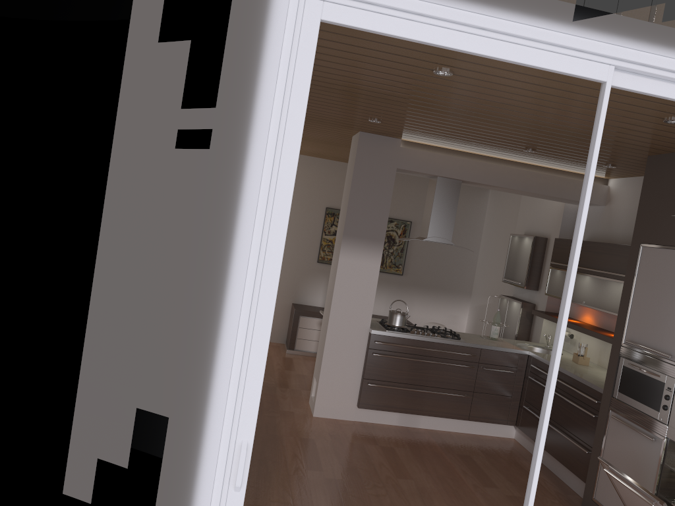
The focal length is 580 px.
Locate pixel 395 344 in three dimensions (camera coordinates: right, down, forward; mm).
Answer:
(539, 859, 5458)

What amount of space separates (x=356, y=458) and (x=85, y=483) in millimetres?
3122

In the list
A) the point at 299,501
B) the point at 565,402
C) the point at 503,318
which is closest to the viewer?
the point at 299,501

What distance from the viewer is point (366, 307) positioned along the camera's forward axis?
5505 mm

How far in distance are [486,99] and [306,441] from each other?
3.07 m

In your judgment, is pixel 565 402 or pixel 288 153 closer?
pixel 288 153

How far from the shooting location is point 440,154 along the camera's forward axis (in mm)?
5500

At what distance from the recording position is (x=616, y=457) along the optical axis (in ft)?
13.7

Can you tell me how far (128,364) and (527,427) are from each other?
15.1 feet

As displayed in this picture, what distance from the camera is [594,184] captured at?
5.75 m

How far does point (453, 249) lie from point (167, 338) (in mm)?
7165

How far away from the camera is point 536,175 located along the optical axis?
5653 millimetres

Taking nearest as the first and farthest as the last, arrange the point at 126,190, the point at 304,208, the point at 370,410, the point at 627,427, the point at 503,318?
the point at 126,190, the point at 627,427, the point at 370,410, the point at 503,318, the point at 304,208

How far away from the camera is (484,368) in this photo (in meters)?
5.61

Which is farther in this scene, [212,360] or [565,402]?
[565,402]

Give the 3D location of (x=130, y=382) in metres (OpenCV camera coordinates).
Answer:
(-0.66, 0.41, 1.86)

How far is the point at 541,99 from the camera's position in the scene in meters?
3.25

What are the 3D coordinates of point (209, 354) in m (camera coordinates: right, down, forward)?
(-0.42, 0.33, 1.89)

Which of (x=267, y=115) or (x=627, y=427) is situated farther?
(x=627, y=427)

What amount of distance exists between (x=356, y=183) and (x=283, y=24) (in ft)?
11.7

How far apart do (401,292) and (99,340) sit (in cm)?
697

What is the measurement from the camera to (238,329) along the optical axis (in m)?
1.90

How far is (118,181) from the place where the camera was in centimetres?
181
